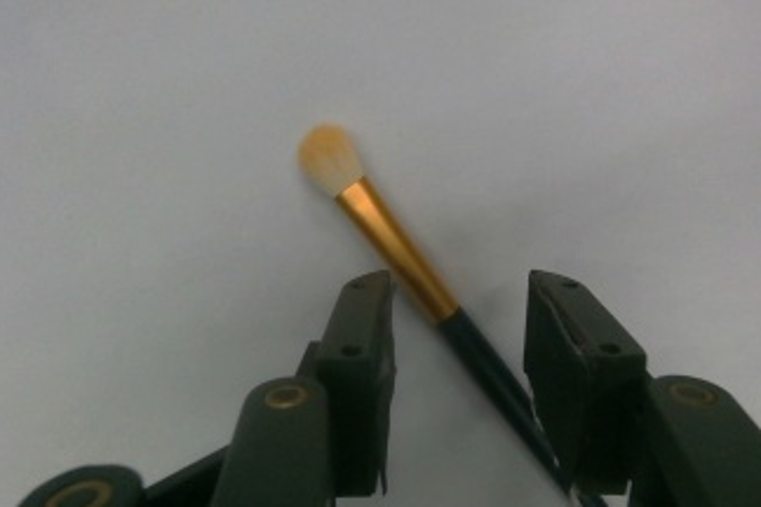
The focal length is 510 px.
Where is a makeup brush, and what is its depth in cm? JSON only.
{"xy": [325, 153], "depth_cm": 10.8}
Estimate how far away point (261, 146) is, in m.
0.109
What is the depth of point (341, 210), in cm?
11.3
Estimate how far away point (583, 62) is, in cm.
11.5
